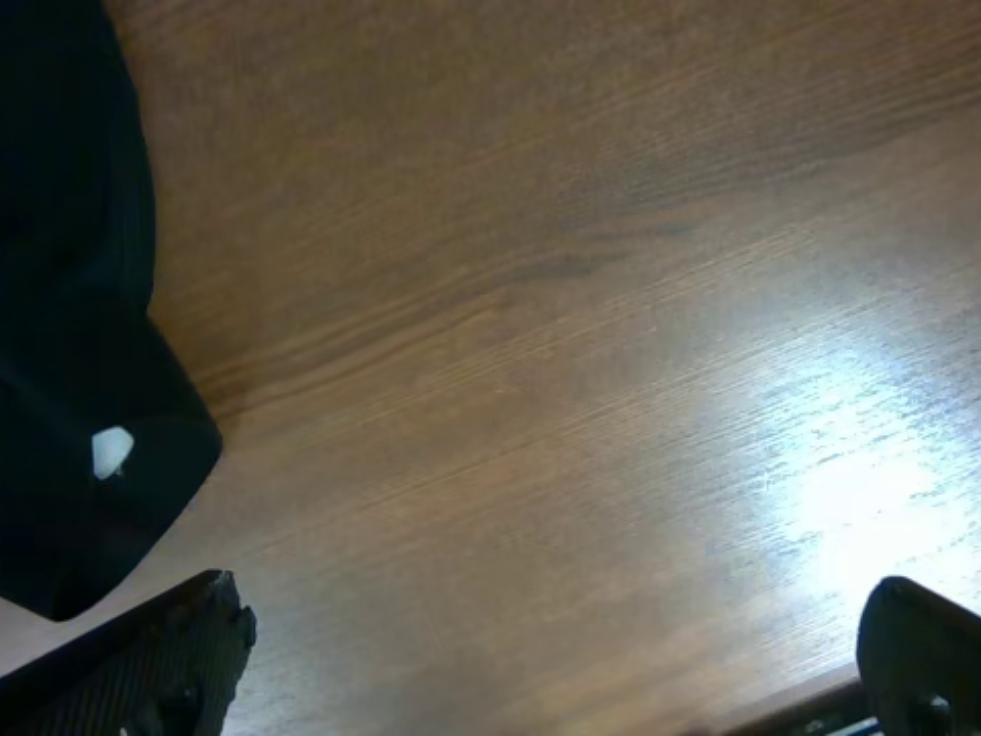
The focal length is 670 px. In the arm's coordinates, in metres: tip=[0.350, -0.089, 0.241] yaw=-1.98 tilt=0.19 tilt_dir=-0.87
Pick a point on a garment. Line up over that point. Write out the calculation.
Garment: pixel (41, 366)
Where the gripper would land: (513, 309)
Gap right in the image ≈ -0.224 m
Gap up in the image ≈ -0.021 m
Image right, in the arm's axes = (cos(yaw), sin(yaw)) = (cos(-1.98), sin(-1.98)) = (-0.398, -0.917)
Image up, in the arm's axes = (-sin(yaw), cos(yaw)) = (0.917, -0.398)
Move = gap right × image right + gap up × image up = -0.224 × (-0.398, -0.917) + (-0.021) × (0.917, -0.398) = (0.070, 0.214) m
Goal = tip + move = (0.350, -0.089) + (0.070, 0.214) = (0.420, 0.125) m
Length of the move = √(0.070² + 0.214²) = 0.225 m
Already lined up (within 0.02 m)? 0.225 ≥ 0.02, so no
